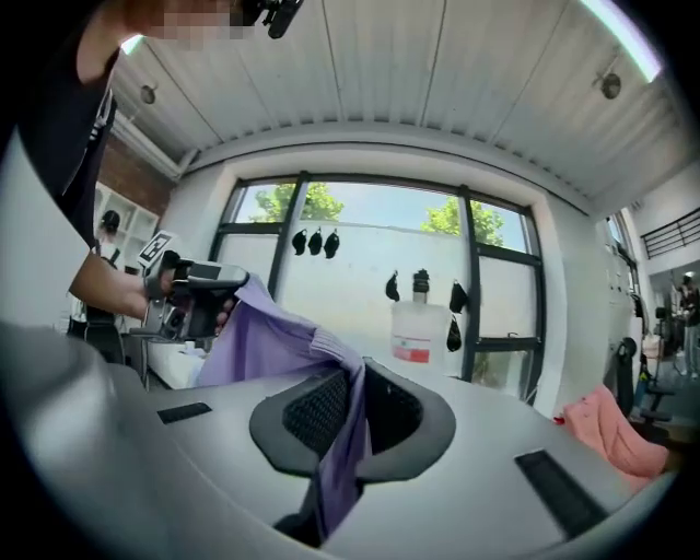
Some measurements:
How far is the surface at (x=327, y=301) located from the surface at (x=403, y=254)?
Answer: About 765 mm, straight-line.
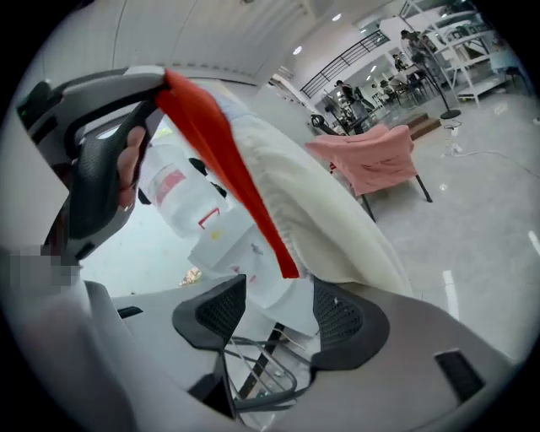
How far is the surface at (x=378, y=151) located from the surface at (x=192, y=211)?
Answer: About 1070 mm, straight-line.
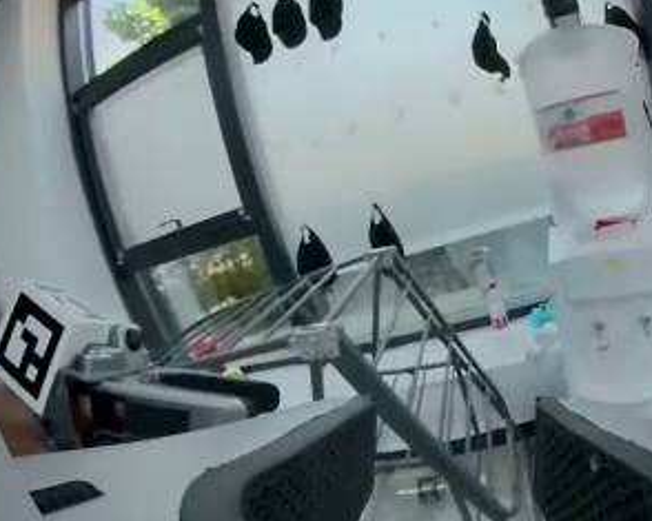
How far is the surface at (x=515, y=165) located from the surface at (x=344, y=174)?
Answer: About 678 mm, straight-line.
